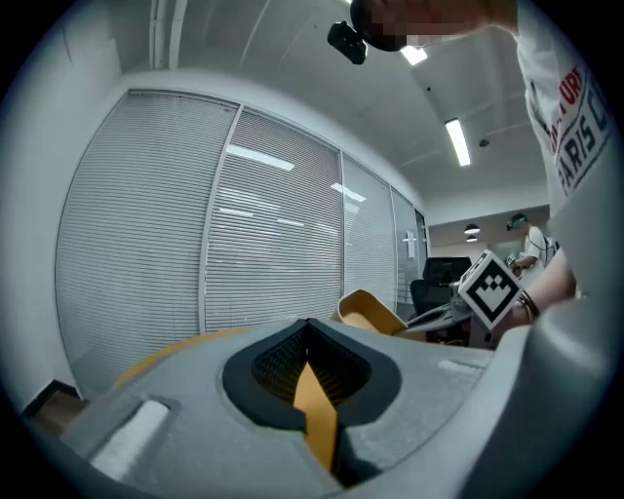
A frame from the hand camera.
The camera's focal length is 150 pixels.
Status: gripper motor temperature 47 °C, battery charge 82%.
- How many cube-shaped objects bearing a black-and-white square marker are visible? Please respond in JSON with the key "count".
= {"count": 1}
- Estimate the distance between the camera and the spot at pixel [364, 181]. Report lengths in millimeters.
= 1695
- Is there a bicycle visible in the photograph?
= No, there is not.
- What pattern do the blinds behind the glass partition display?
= Narrow horizontal lines
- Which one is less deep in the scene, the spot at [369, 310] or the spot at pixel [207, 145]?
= spot at [369, 310]
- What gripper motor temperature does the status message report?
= 47 °C
